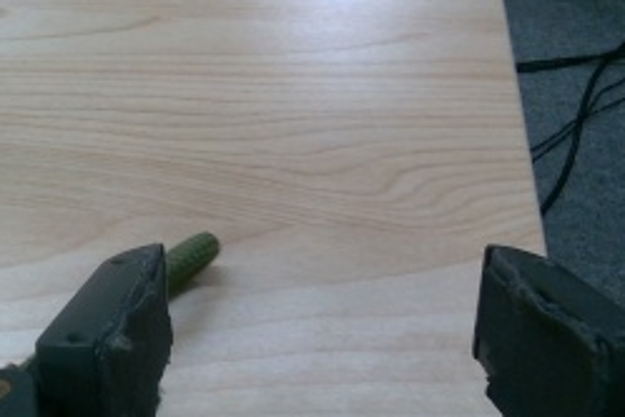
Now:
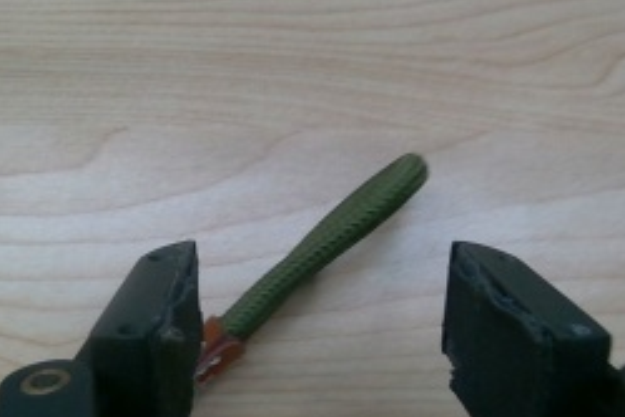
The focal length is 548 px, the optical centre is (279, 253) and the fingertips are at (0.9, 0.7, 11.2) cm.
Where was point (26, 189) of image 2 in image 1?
out of view
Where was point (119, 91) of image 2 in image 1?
out of view
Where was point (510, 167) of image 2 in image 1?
[307, 254]
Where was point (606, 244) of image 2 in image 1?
[382, 321]
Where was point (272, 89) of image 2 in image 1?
[114, 182]
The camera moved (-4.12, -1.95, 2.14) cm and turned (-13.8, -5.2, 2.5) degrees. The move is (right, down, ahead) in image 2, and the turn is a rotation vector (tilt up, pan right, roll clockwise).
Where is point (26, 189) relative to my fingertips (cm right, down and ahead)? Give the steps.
In image 1: out of view, so can't triangulate
Estimated depth ≈ 16.6 cm
Right of the camera = (x - centre x) · depth / focal length = (26 - 279) · 16.6 / 548 = -7.7 cm
Down from the camera = (y - centre y) · depth / focal length = (189 - 253) · 16.6 / 548 = -1.9 cm
Offset = (right, down, depth) - fingertips = (-7.7, -1.9, 16.6) - (0.9, 0.7, 11.2) = (-8.6, -2.6, 5.4) cm
Between the fingers? no
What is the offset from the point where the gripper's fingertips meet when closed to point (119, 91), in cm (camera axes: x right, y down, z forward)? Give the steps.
In image 1: out of view, so can't triangulate
Estimated depth ≈ 17.0 cm
Right of the camera = (x - centre x) · depth / focal length = (119 - 279) · 17.0 / 548 = -5.0 cm
Down from the camera = (y - centre y) · depth / focal length = (91 - 253) · 17.0 / 548 = -5.0 cm
Offset = (right, down, depth) - fingertips = (-5.0, -5.0, 17.0) - (0.9, 0.7, 11.2) = (-5.9, -5.7, 5.8) cm
Between the fingers? no
